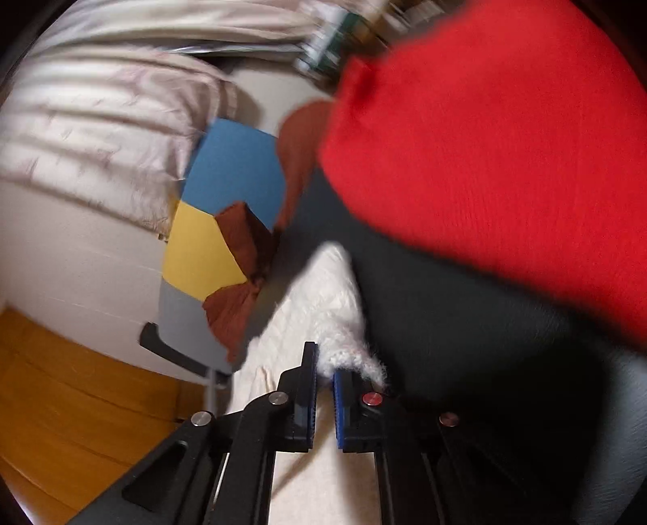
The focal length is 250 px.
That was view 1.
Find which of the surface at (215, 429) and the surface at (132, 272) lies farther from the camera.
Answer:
The surface at (132, 272) sits farther back.
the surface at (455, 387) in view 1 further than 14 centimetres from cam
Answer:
No.
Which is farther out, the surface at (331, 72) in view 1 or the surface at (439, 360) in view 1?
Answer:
I'd go with the surface at (331, 72) in view 1.
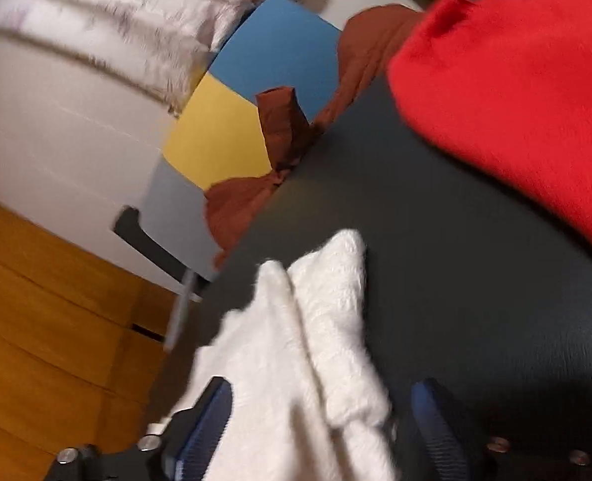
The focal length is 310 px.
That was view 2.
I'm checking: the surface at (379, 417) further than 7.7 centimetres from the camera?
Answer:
Yes.
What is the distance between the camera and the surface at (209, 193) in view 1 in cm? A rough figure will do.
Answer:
It's roughly 86 centimetres from the lens.
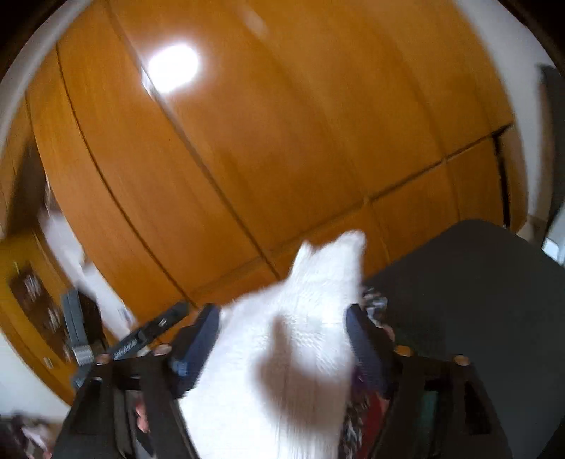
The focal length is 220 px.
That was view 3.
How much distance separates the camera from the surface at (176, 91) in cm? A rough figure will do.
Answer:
It's roughly 50 centimetres from the lens.
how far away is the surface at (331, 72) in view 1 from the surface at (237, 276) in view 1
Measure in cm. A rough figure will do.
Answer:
I'd say 108 centimetres.
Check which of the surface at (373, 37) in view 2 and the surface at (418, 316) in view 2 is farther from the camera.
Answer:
Farther: the surface at (373, 37) in view 2
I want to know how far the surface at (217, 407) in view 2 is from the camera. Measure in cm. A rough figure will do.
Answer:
Roughly 9 centimetres from the viewpoint.
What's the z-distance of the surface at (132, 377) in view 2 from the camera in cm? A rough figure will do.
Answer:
Approximately 125 centimetres.
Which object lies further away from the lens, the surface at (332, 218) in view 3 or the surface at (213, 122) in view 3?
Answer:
The surface at (332, 218) in view 3, it's more distant.
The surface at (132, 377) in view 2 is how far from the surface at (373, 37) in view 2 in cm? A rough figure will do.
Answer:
Best guess: 162 centimetres.
